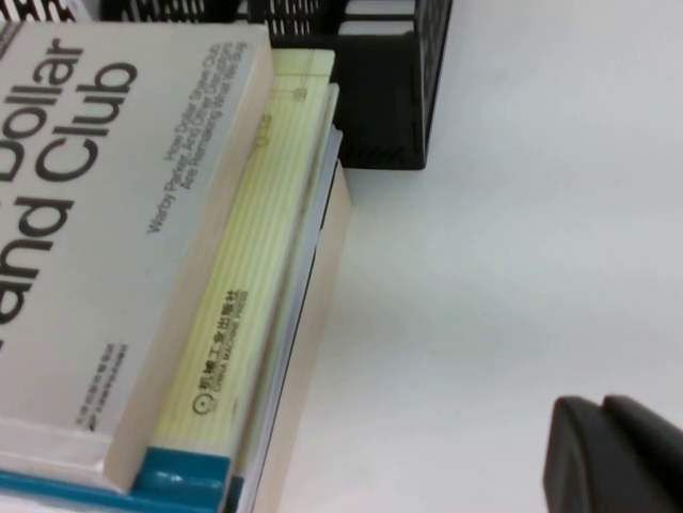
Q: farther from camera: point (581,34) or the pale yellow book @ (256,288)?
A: Point (581,34)
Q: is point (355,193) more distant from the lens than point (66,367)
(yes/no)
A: Yes
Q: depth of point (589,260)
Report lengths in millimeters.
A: Approximately 324 mm
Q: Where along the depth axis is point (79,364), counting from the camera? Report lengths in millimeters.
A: Approximately 181 mm
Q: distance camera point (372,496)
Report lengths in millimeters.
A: Approximately 274 mm
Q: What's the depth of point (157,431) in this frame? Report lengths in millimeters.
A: Approximately 191 mm
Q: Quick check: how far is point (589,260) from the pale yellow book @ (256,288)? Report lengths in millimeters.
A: Approximately 190 mm
